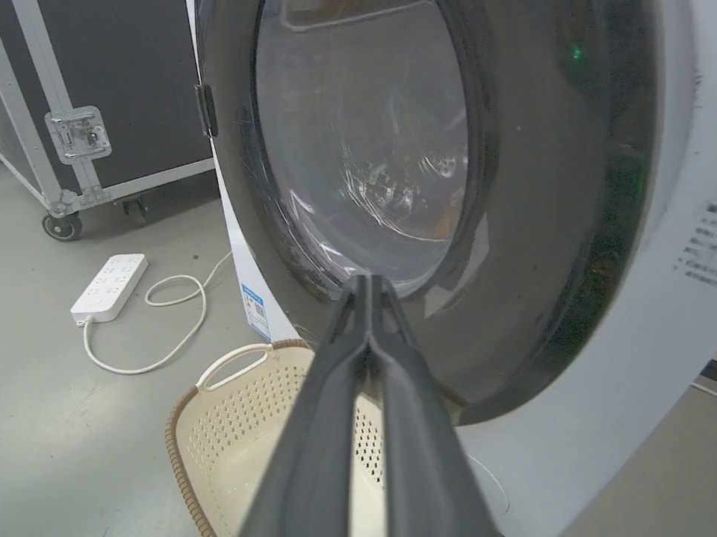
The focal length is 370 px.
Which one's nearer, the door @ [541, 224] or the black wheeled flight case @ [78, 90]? door
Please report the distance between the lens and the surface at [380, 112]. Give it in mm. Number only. 359
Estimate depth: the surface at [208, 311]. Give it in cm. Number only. 84.7
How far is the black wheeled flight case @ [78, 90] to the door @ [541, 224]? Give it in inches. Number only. 43.1
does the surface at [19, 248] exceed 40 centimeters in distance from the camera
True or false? true
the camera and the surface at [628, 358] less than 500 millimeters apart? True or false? true
